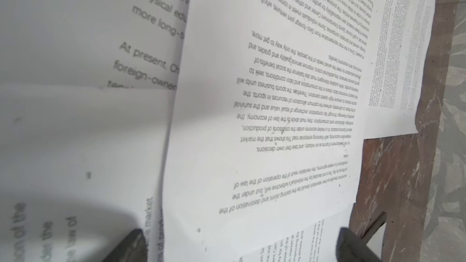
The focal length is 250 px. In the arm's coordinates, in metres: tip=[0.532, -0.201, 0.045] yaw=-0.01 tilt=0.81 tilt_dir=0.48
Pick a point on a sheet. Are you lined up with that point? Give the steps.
Sheet: pixel (265, 154)
Where the gripper would land if lowered vertically: (198, 212)
Offset right in the image ≈ 0.046 m
Offset up in the image ≈ 0.016 m
Image right, in the arm's axes = (cos(yaw), sin(yaw)) = (cos(-0.01), sin(-0.01)) = (1.000, -0.010)
Image up, in the arm's axes = (-sin(yaw), cos(yaw)) = (0.010, 1.000)
Move = offset right × image right + offset up × image up = 0.046 × (1.000, -0.010) + 0.016 × (0.010, 1.000) = (0.046, 0.016) m
Goal = tip + move = (0.532, -0.201) + (0.046, 0.016) = (0.578, -0.185) m
Distance to move = √(0.046² + 0.016²) = 0.049 m
Lined up (within 0.02 m)? 0.049 ≥ 0.02, so no
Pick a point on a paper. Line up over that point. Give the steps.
Paper: pixel (82, 16)
Where the gripper would land if lowered vertically: (198, 212)
Offset right in the image ≈ -0.042 m
Offset up in the image ≈ 0.077 m
Image right, in the arm's axes = (cos(yaw), sin(yaw)) = (cos(-0.01), sin(-0.01)) = (1.000, -0.010)
Image up, in the arm's axes = (-sin(yaw), cos(yaw)) = (0.010, 1.000)
Move = offset right × image right + offset up × image up = -0.042 × (1.000, -0.010) + 0.077 × (0.010, 1.000) = (-0.041, 0.077) m
Goal = tip + move = (0.532, -0.201) + (-0.041, 0.077) = (0.491, -0.124) m
Distance to move = √((-0.041)² + 0.077²) = 0.087 m
Already lined up (within 0.02 m)? 0.087 ≥ 0.02, so no
